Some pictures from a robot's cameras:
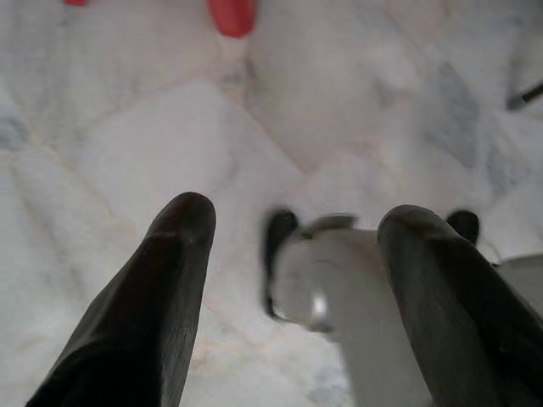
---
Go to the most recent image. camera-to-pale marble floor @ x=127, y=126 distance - 61.4 centimetres
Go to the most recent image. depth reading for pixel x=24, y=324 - 63.1 centimetres
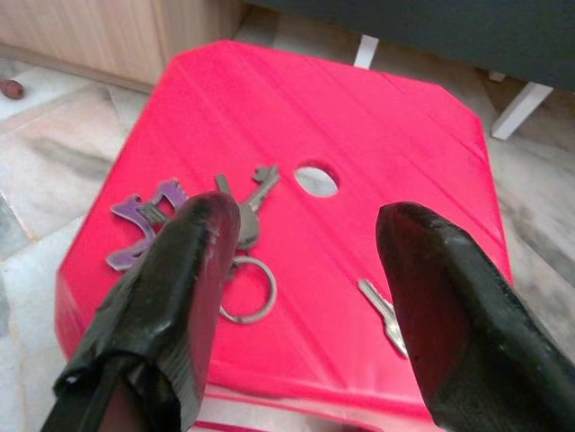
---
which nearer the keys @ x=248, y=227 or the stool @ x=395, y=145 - the keys
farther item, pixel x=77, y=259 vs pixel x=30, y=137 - pixel x=30, y=137
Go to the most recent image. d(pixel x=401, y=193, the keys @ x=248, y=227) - 10.7 centimetres
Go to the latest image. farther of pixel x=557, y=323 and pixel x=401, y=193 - pixel x=557, y=323
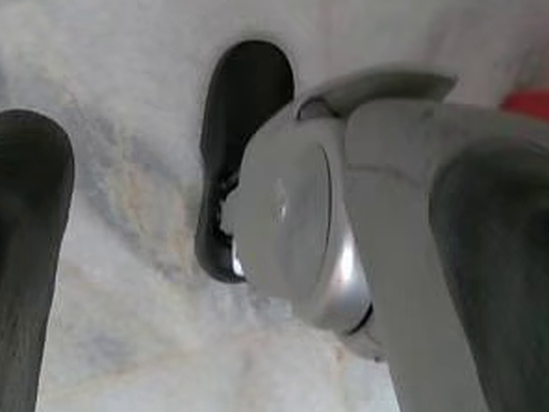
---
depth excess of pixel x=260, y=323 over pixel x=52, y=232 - 58.0 centimetres
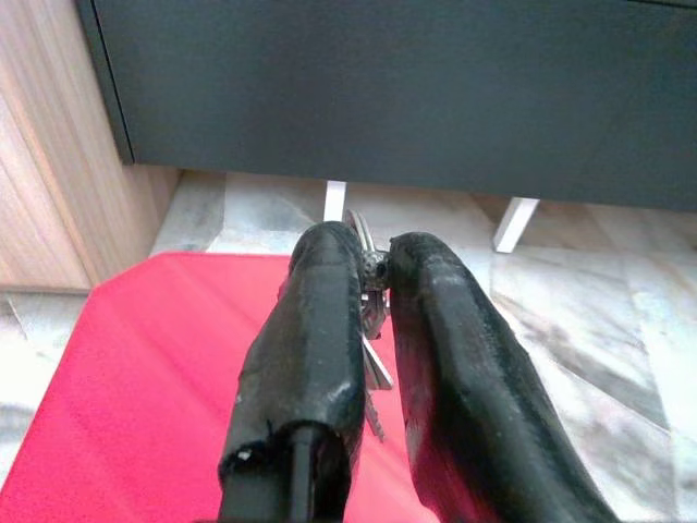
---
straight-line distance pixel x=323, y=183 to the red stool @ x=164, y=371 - 94.9 centimetres
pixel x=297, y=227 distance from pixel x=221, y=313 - 75.7 centimetres
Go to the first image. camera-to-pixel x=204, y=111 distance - 61.7 centimetres
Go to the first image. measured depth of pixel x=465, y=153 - 64.3 centimetres
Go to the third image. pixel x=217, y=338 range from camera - 66.8 centimetres
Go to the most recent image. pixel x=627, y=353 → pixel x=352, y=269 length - 98.7 centimetres
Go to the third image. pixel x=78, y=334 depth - 65.0 centimetres
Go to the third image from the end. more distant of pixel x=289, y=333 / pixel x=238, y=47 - pixel x=238, y=47
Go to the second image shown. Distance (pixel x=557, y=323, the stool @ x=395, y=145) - 68.9 centimetres
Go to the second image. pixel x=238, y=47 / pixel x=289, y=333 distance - 24.2 centimetres
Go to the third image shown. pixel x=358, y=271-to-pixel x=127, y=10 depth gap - 36.1 centimetres
